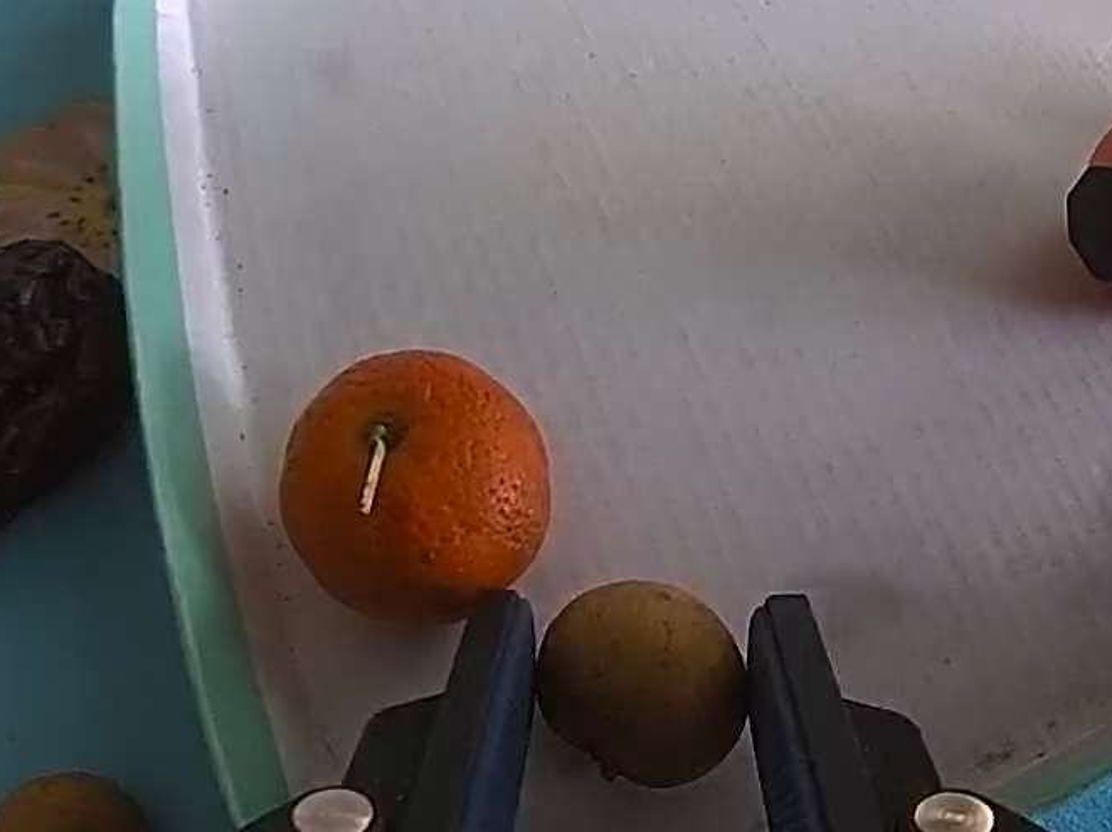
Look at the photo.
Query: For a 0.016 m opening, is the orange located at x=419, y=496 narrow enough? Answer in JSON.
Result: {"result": false}
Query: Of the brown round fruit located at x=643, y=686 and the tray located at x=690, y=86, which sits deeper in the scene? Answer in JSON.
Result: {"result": "tray"}
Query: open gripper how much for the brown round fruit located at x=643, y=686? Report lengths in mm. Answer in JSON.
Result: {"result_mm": 26}
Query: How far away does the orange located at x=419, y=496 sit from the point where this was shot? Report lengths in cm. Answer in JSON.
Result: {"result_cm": 12}
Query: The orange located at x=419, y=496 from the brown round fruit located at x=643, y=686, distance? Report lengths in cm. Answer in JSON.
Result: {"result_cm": 3}
